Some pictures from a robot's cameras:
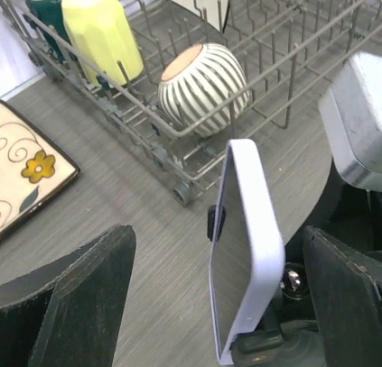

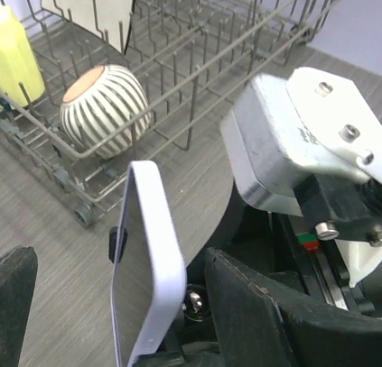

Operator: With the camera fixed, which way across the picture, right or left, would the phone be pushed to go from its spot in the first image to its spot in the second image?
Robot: left
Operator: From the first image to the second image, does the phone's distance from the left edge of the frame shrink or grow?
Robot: shrink
